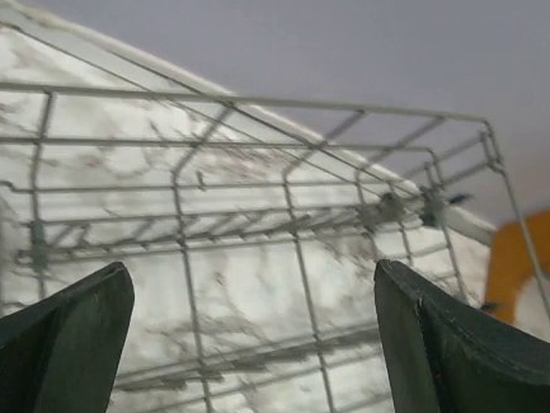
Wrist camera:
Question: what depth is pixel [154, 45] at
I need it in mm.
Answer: roughly 491 millimeters

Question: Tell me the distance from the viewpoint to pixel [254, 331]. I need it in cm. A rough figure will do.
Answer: roughly 45 centimeters

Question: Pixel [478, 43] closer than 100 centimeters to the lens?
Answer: yep

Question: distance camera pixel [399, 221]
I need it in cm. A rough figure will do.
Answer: roughly 55 centimeters

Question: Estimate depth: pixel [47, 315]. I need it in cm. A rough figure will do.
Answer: roughly 10 centimeters

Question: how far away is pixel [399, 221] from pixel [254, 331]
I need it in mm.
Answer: roughly 209 millimeters

